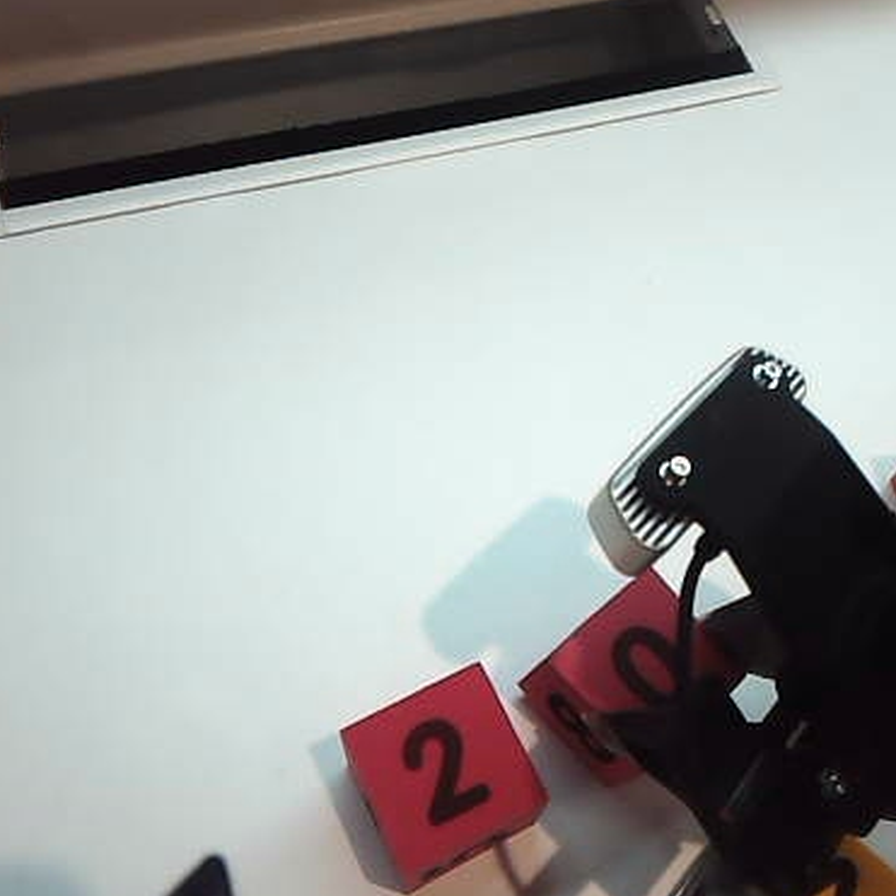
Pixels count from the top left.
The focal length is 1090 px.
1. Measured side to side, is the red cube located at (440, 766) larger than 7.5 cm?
No.
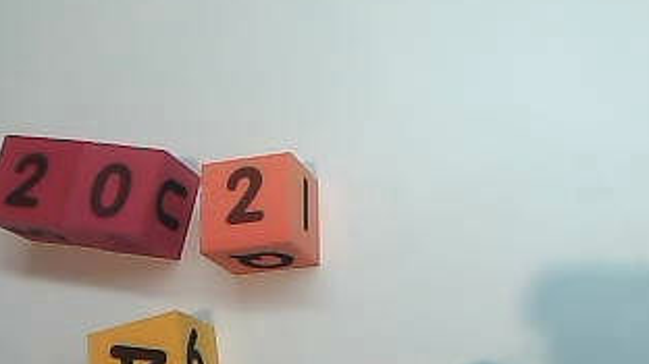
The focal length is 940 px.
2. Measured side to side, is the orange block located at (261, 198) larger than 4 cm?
Yes.
